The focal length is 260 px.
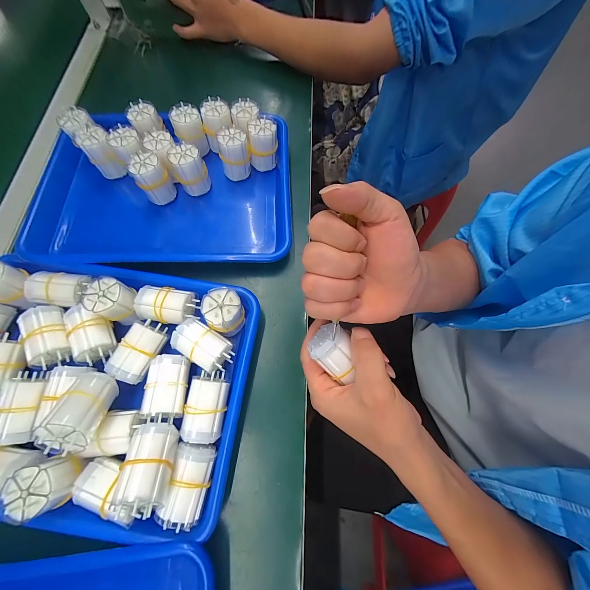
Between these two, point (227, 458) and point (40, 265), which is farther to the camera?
point (40, 265)

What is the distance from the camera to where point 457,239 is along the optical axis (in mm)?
364

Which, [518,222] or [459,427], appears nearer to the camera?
[518,222]

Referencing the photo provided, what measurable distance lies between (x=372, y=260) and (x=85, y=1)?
0.75 m

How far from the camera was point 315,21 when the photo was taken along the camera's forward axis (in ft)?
1.36

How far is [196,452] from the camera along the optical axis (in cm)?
23.8

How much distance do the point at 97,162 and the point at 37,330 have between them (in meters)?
0.23

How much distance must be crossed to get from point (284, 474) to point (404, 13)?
1.935 feet

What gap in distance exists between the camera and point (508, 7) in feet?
1.10

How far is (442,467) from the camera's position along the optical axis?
8.55 inches

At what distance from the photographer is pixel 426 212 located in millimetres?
868

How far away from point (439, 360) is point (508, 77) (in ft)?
1.80

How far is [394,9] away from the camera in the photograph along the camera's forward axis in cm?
35.2

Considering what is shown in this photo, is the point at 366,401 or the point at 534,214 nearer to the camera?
the point at 366,401

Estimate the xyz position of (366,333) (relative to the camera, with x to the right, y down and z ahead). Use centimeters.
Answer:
(6.2, 3.3, 22.3)

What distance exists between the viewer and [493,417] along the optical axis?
0.30 m

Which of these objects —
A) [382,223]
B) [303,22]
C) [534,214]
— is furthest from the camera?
[303,22]

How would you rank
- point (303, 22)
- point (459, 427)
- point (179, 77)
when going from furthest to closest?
point (179, 77)
point (303, 22)
point (459, 427)

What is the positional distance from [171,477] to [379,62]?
2.003 feet

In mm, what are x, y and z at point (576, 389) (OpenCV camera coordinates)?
(236, 79, 217)

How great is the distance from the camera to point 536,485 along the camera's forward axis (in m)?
0.22

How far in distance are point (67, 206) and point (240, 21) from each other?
419 millimetres

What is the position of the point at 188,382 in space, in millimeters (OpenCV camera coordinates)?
(-112, 92, 273)
